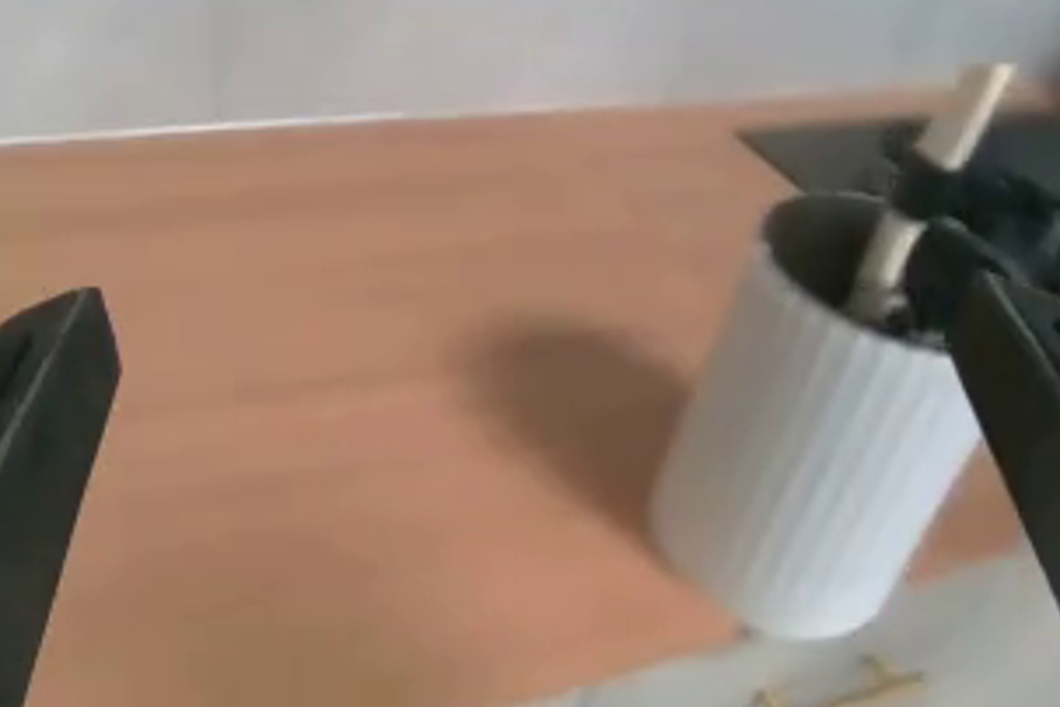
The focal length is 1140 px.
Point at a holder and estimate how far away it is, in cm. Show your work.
Pixel: (809, 442)
Opposite edges: (706, 367), (957, 476)
Size in the image = √((957 − 706)² + (476 − 367)²) = 274 px
Physical size ≈ 13.5 cm
Depth = focal length × physical size / size in the image = 1140 × 13.5 / 274 = 56.2 cm
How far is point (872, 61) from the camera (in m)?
1.256
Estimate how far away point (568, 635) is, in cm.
59.2
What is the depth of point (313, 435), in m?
0.675
